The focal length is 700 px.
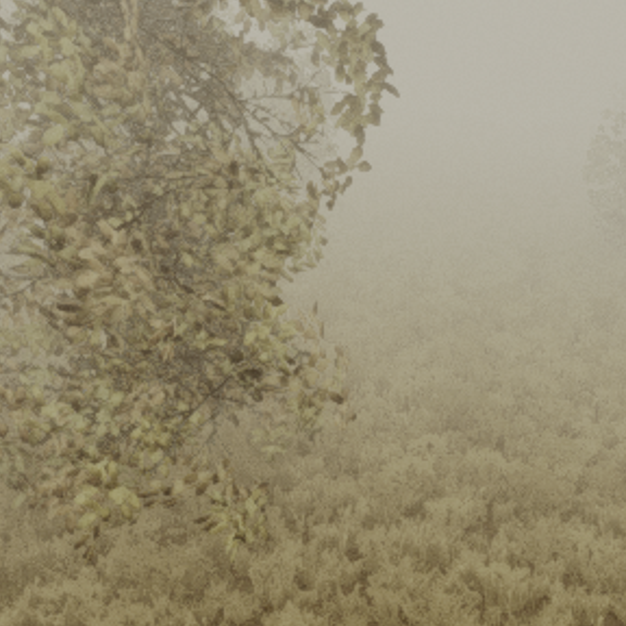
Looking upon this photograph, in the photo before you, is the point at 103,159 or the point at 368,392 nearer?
the point at 103,159

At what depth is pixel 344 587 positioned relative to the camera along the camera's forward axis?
7.11m

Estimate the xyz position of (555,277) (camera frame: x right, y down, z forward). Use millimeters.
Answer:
(5906, -852, 16148)

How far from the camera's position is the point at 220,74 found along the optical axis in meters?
5.55

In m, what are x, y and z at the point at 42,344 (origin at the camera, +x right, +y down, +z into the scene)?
(-2.49, 0.32, 7.07)

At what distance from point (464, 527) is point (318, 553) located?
1683 millimetres

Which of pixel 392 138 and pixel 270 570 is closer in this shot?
pixel 270 570

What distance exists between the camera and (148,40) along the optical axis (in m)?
6.55

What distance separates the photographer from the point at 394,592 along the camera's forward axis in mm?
6835

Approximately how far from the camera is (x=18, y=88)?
6.32 m

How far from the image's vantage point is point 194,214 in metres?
5.96

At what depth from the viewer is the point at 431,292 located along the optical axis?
15.6 m

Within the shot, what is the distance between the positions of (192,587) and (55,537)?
145cm

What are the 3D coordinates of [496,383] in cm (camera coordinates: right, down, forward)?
(319, 122, 1152)

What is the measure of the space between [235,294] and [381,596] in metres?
3.09

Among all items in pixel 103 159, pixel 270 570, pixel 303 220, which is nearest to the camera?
pixel 303 220

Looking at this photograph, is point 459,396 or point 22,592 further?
point 459,396

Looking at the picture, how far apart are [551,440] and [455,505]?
205cm

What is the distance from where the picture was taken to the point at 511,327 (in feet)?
44.3

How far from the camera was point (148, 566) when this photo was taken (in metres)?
6.67

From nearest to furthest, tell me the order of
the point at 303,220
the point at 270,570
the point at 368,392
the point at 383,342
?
the point at 303,220
the point at 270,570
the point at 368,392
the point at 383,342

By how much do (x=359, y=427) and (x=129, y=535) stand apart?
12.2 feet
